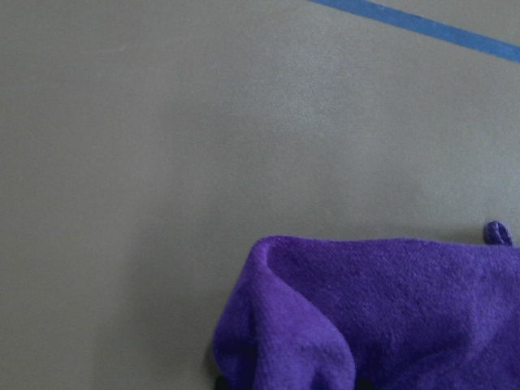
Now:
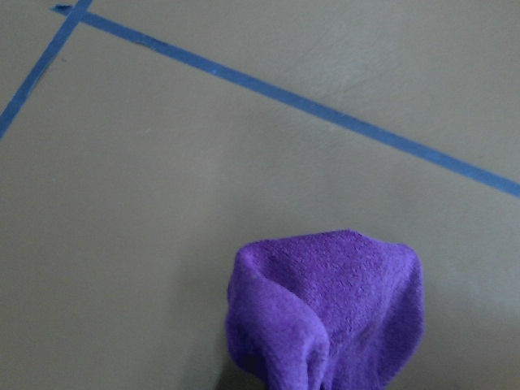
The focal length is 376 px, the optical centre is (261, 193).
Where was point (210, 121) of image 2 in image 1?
[205, 28]
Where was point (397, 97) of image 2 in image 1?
out of view
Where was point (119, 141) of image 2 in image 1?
[83, 65]
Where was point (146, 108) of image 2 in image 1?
[116, 18]
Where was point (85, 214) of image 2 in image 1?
[46, 168]
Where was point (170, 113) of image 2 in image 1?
[149, 22]
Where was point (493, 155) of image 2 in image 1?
out of view
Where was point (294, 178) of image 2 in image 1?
[330, 92]
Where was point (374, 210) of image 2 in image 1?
[440, 123]
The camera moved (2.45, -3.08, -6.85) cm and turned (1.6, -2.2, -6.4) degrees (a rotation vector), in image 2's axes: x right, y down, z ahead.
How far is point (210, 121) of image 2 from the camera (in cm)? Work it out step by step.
In image 1: (205, 28)
Lens distortion: small
Corrected for the turn = (205, 28) rotated by (-1.6, 2.2, 6.4) degrees = (238, 37)
Parallax in y = 37 − 121 = -84 px
Pixels from centre = 37 − 193 = -156 px
Depth = (focal length × move down − pixels from centre × move ahead) ÷ parallax = (376 × (-3.08) − (-156) × (-6.85)) ÷ (-84) = (-1158.08 − 1068.6) ÷ (-84) = -2226.68 ÷ (-84) = 26.5 cm
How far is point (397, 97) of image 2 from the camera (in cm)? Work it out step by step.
In image 1: out of view, so can't triangulate
Depth ≈ 27.8 cm
